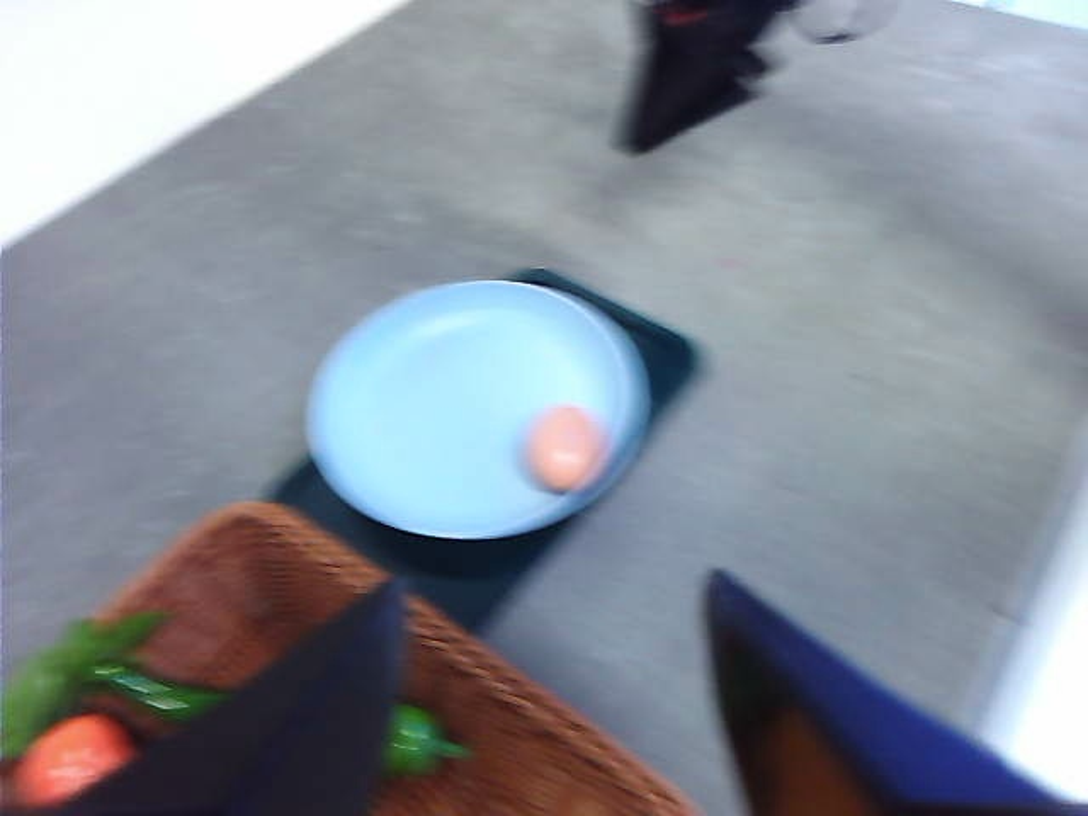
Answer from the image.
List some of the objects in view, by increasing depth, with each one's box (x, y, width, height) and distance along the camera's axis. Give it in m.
- red tomato: [14, 714, 122, 92], 0.323 m
- green leafy vegetable: [0, 658, 78, 100], 0.341 m
- green pepper: [0, 612, 165, 146], 0.342 m
- green leafy vegetable: [88, 612, 79, 51], 0.358 m
- green pepper: [83, 663, 143, 59], 0.359 m
- brown wicker basket: [100, 503, 599, 313], 0.413 m
- dark teal tray: [270, 269, 427, 360], 0.433 m
- pink egg-shaped object: [527, 405, 80, 86], 0.455 m
- light blue plate: [308, 280, 341, 259], 0.506 m

